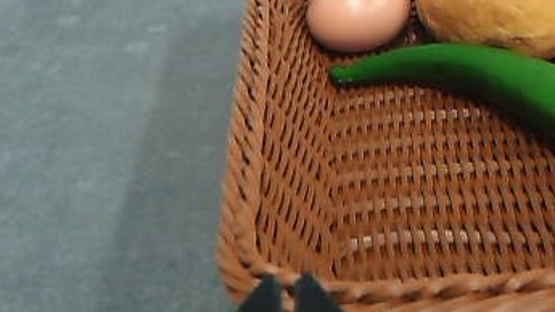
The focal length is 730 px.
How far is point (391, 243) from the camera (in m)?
0.287
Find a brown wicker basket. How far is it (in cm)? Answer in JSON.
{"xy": [293, 201], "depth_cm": 27.1}
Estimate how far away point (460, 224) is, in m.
0.294
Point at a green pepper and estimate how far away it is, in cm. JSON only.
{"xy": [518, 98], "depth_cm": 32.2}
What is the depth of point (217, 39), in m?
0.474
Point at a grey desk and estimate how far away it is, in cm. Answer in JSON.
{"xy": [4, 201], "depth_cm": 35.2}
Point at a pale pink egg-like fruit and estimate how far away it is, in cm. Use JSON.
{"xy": [357, 12], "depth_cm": 39.9}
